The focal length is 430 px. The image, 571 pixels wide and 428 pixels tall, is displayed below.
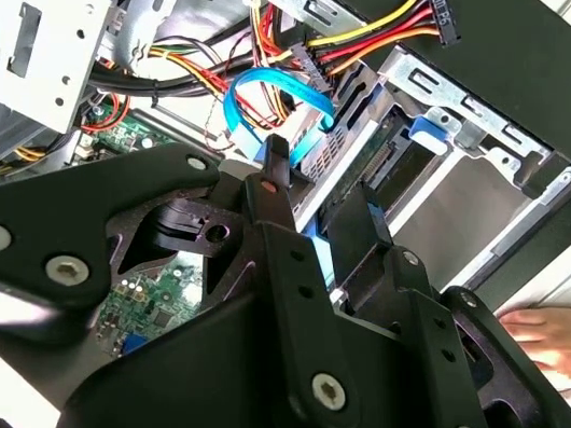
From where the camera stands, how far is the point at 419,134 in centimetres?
17.8

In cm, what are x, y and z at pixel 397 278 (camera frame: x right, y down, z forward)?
(3.0, 1.7, 11.5)

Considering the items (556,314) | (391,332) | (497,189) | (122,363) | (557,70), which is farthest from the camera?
(556,314)

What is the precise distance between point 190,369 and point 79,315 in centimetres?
1.9

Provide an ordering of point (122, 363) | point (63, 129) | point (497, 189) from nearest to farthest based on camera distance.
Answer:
point (122, 363) → point (63, 129) → point (497, 189)

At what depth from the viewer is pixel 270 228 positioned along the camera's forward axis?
9.7cm

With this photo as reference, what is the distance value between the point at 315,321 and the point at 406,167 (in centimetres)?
13.5

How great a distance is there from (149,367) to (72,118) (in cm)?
15.0

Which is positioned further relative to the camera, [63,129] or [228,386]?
[63,129]

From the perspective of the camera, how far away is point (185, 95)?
0.286 m

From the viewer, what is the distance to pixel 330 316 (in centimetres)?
8.1

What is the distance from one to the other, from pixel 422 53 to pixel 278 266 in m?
0.107

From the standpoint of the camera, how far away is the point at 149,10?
9.80 inches

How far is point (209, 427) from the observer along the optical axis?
60mm

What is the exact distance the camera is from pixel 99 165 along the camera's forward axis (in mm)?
93

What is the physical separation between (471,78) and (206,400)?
14.4 cm

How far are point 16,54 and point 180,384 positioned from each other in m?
0.161

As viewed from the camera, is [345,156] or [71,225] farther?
[345,156]

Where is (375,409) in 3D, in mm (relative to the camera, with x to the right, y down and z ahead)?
(16, 35, 76)

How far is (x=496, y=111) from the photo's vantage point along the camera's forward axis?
167 millimetres

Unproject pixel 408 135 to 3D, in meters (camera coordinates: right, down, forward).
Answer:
(0.055, -0.035, 0.188)

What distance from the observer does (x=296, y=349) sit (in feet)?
0.227

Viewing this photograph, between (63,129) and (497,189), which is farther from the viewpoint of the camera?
(497,189)
